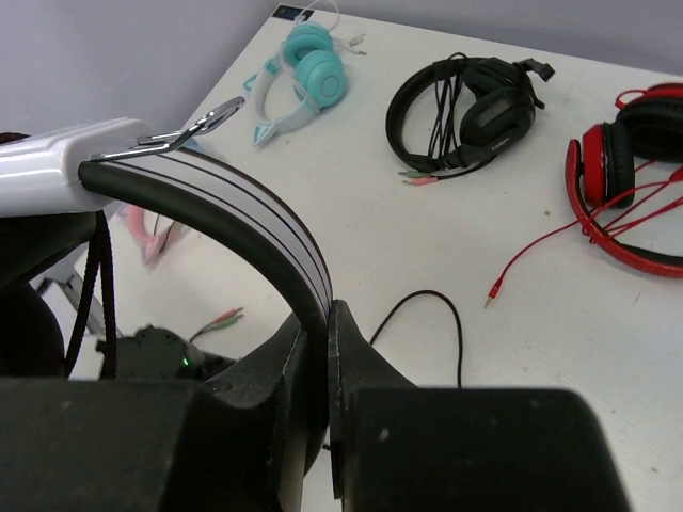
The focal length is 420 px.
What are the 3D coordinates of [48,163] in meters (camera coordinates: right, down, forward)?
(-0.060, -0.020, 0.085)

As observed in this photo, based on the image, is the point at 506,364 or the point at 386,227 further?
the point at 386,227

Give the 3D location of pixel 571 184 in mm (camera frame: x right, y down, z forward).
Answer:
(235, -80, 424)

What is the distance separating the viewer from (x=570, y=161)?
426 mm

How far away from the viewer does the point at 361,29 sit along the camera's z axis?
740 mm

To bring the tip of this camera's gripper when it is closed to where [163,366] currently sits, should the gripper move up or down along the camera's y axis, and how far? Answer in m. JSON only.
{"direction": "down", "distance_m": 0.071}

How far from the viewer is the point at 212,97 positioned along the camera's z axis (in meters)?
0.851

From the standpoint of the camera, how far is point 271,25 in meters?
0.864

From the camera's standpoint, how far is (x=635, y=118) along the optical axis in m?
0.406

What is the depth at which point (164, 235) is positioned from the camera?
711 millimetres

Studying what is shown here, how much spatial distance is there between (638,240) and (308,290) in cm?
45.0

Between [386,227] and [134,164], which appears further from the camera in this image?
[386,227]

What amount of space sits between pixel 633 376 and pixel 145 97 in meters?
0.891

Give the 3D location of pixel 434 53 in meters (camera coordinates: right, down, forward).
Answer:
(0.145, -0.324, 0.645)

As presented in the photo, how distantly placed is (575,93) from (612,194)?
0.196 m

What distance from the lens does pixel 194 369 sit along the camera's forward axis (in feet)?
1.220

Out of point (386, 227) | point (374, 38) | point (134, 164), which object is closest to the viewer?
point (134, 164)

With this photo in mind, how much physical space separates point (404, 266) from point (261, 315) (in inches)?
8.43

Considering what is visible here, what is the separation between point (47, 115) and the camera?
0.710m

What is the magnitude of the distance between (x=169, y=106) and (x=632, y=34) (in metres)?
0.786

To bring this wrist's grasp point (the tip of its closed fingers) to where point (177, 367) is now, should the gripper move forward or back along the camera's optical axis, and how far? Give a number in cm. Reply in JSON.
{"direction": "forward", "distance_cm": 20.1}

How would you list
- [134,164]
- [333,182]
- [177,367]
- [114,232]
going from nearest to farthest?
1. [134,164]
2. [177,367]
3. [333,182]
4. [114,232]

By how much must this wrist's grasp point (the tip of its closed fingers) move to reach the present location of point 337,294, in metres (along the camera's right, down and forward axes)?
(0.001, 0.027, 0.404)

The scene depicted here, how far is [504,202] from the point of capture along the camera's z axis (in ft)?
1.661

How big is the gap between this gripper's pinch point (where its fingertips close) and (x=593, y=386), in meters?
0.366

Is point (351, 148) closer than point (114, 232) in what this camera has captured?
Yes

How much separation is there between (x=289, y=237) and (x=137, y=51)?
2.755ft
